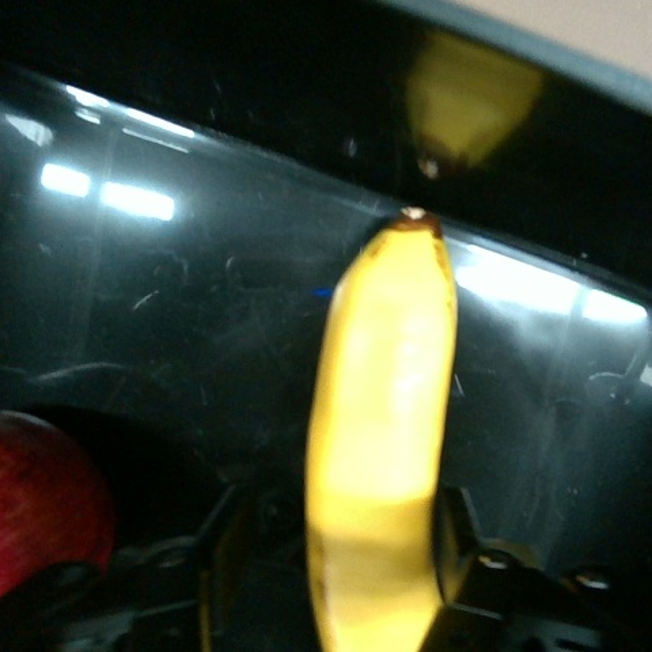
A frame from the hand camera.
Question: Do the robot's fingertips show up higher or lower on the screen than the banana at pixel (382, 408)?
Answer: In the picture, the robot's fingertips appear lower than the banana at pixel (382, 408).

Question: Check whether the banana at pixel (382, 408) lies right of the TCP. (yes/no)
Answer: yes

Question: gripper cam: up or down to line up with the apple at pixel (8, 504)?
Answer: Up, as the camera sees it.

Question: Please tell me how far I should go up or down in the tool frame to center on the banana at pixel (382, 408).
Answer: Around 46 mm up, I think.

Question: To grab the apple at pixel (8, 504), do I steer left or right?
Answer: Left.

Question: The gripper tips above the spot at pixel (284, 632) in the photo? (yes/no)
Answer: Yes.

